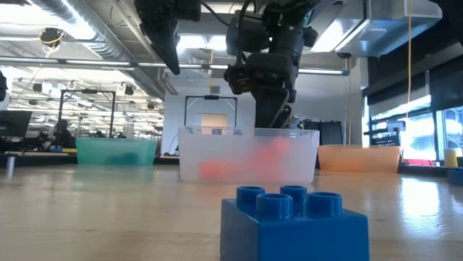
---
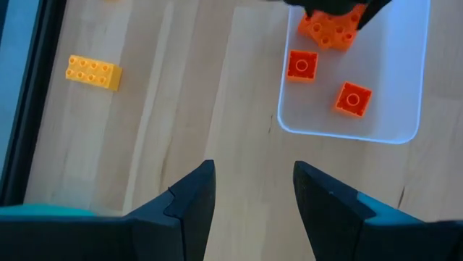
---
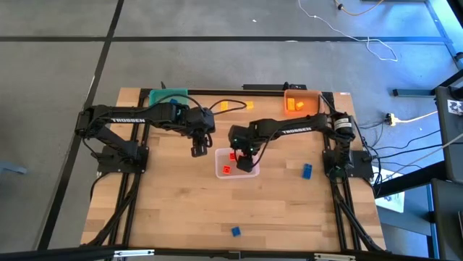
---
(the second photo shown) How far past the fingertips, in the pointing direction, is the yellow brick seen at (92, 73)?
Estimated 213 mm.
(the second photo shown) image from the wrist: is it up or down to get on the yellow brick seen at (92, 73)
Up, in the image.
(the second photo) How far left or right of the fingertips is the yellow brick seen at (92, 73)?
Should be 194 mm left.
